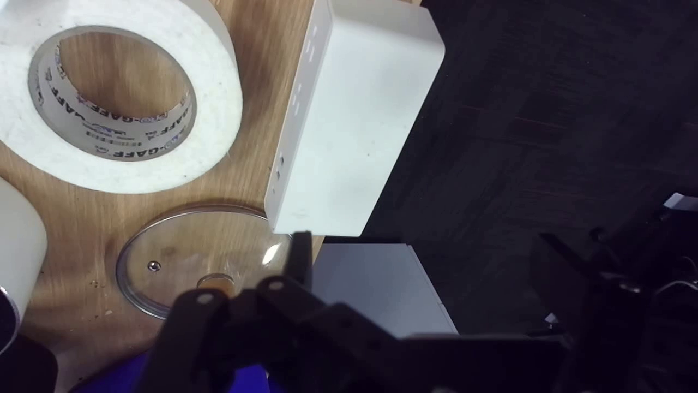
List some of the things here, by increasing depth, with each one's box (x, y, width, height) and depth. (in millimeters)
- white gaffer tape roll: [0, 0, 242, 193]; 220 mm
- white power strip box: [265, 0, 179, 236]; 240 mm
- glass pot lid: [116, 205, 175, 114]; 386 mm

